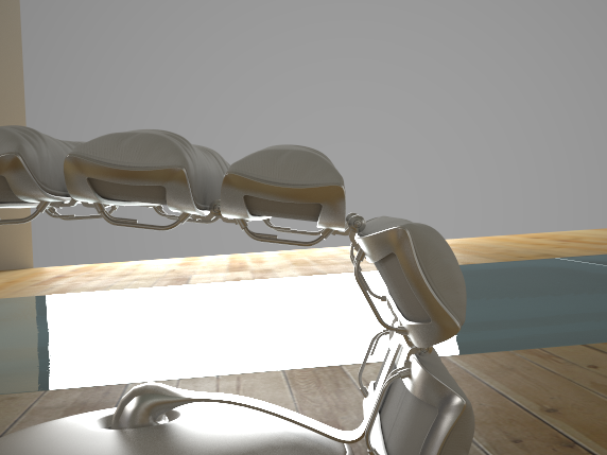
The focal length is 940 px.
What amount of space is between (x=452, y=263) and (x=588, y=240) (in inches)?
197

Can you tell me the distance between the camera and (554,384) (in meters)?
1.57

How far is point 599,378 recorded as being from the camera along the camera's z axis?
5.25 ft

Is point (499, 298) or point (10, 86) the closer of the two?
point (499, 298)

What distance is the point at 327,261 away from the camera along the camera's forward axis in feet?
17.5

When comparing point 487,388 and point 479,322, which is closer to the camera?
point 487,388

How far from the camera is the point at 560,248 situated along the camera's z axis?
16.7 ft

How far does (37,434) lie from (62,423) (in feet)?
0.15

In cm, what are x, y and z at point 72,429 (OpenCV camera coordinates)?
(-29, 25, 121)

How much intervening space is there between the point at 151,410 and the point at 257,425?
0.13m

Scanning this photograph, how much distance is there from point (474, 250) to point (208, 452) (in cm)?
444

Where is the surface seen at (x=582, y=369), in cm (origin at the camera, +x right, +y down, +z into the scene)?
(50, 25, 168)

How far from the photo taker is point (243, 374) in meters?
1.88

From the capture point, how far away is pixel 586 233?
650 centimetres

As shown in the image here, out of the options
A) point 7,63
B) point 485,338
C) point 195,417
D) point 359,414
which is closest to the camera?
point 195,417

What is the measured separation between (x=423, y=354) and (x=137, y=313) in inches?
88.0

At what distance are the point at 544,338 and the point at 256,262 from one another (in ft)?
12.2

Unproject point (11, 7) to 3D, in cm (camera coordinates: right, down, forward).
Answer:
(-209, -157, 676)

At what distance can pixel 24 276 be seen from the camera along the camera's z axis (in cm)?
585

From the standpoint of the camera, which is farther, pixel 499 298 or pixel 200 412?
pixel 499 298

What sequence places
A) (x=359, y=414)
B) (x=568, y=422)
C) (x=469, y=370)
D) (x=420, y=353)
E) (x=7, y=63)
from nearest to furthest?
(x=420, y=353) → (x=568, y=422) → (x=359, y=414) → (x=469, y=370) → (x=7, y=63)

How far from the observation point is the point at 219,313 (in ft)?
9.91

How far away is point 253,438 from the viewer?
1155 millimetres
